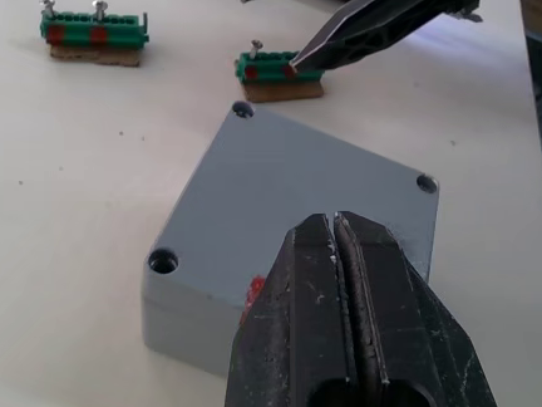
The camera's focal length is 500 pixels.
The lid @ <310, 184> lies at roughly 16 centimetres from the camera.
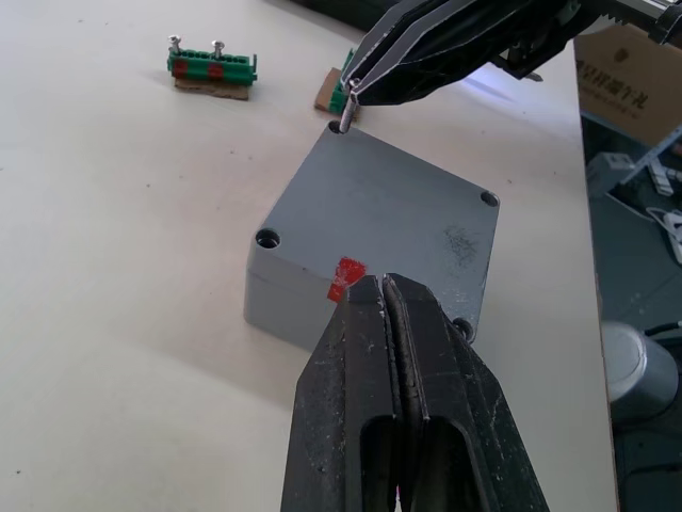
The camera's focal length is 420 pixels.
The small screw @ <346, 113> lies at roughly 15 centimetres from the camera.
